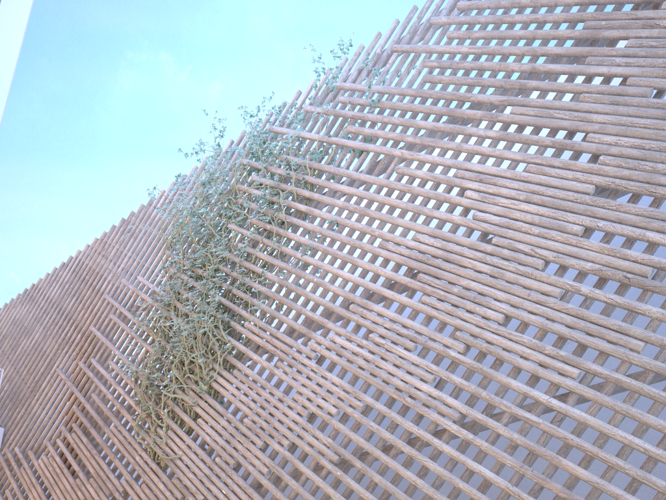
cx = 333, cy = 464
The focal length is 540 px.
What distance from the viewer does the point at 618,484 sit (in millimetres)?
2699

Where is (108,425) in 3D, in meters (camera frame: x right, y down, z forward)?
(-1.41, -0.25, 3.36)

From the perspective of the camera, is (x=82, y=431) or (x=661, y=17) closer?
(x=661, y=17)

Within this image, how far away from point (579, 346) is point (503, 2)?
1.80 meters

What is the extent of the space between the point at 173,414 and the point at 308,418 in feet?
3.08

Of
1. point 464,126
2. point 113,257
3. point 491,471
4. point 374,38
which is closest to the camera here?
point 491,471

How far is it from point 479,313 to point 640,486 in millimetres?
851

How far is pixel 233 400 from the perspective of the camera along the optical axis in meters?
2.67

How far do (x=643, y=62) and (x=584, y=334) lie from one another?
1.09 meters

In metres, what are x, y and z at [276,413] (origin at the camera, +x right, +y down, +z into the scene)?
(-0.26, -0.24, 2.47)

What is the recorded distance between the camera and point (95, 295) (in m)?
3.99

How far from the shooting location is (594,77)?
215 cm

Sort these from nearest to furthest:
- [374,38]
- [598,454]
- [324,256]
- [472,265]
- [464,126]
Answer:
[598,454], [472,265], [464,126], [324,256], [374,38]

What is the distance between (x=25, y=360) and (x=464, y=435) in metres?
3.91

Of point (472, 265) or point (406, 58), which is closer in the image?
point (472, 265)

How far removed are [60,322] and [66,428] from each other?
3.47 ft

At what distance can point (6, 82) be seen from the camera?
0.41 metres

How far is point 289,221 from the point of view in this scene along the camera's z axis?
2.85 metres

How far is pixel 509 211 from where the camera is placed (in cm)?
209

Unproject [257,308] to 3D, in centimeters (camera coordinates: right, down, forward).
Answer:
(-37, -76, 261)

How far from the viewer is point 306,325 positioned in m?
2.65

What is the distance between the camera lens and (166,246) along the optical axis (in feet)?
11.5

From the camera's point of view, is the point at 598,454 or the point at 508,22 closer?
the point at 598,454
